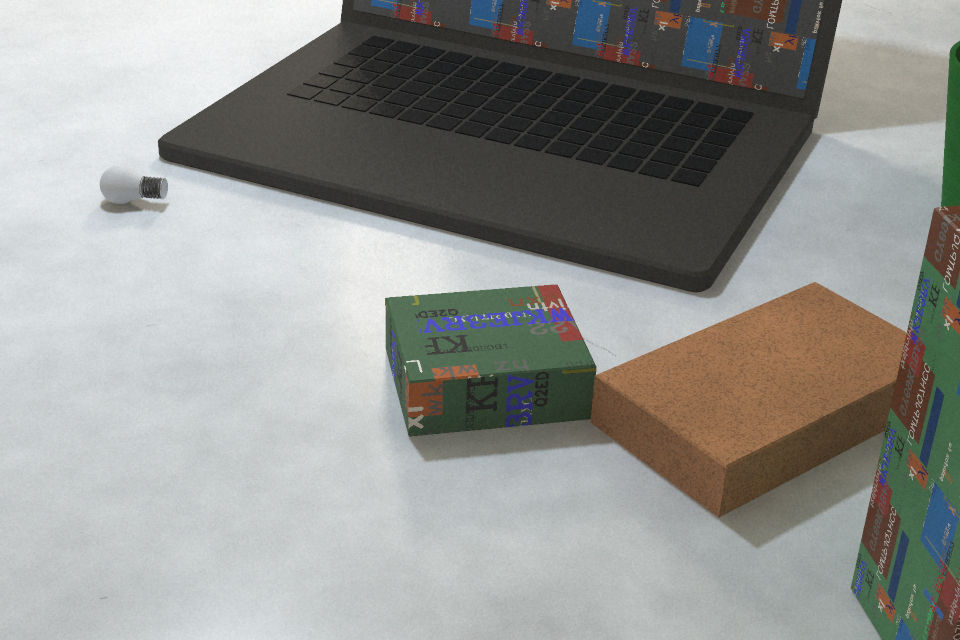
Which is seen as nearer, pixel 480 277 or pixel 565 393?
pixel 565 393

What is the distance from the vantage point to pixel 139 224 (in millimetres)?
772

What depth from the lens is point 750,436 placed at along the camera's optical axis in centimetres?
58.3

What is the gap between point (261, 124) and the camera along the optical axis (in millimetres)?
854

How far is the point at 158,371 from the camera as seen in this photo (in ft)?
2.15

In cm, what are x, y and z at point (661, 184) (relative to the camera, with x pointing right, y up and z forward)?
(10.0, 7.5, 80.3)

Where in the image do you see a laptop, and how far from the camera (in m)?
(539,122), 0.866 m

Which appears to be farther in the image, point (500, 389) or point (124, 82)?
point (124, 82)

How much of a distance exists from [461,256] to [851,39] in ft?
1.40

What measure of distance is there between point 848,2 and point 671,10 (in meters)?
0.25

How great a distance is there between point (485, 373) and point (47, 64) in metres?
0.48

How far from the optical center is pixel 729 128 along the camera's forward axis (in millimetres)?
867

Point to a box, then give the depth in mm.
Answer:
(487,359), 620 mm

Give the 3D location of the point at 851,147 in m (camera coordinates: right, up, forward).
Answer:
(0.225, 0.104, 0.880)

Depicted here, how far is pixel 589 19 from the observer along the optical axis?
93.1cm

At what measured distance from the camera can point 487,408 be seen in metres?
0.62

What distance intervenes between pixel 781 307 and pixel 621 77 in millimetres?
306

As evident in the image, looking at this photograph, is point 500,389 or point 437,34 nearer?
point 500,389

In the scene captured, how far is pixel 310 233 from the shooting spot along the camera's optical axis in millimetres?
769
